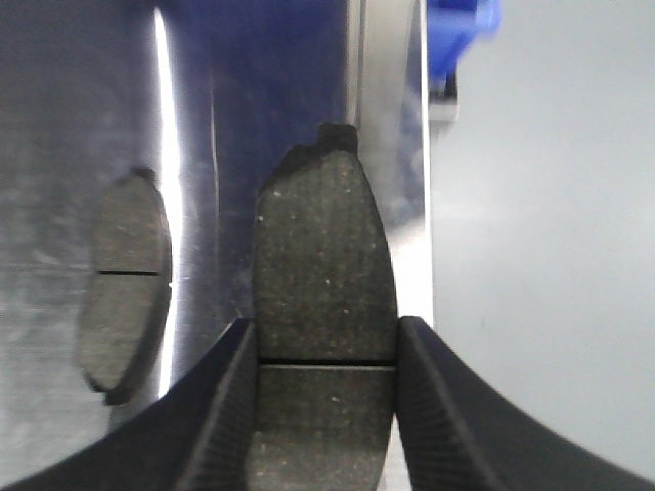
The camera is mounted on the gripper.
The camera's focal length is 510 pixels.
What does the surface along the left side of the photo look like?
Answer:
Dark, shiny and reflective
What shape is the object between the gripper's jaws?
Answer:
It is a long, rounded oval with a narrow stub at the top.
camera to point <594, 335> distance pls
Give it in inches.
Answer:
Around 40.9 in
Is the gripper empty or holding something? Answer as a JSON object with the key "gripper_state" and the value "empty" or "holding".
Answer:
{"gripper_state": "holding"}
